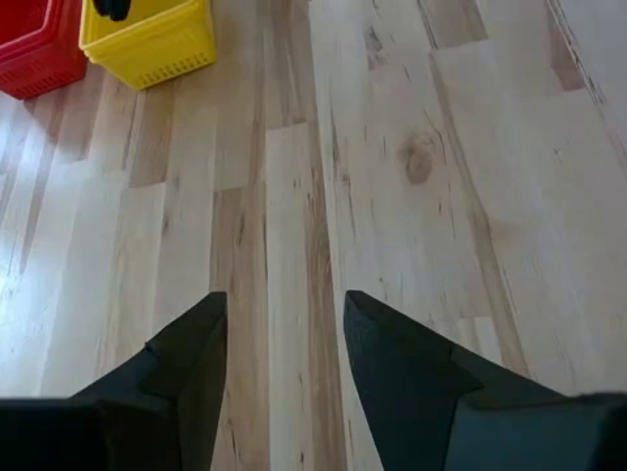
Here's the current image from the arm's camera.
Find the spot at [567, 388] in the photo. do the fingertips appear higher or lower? The fingertips are higher in the photo.
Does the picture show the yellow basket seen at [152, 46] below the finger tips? No.
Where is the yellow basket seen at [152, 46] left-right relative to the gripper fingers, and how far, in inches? Roughly 4.0 inches to the left.
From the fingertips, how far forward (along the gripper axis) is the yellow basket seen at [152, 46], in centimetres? Close to 31.7 centimetres.
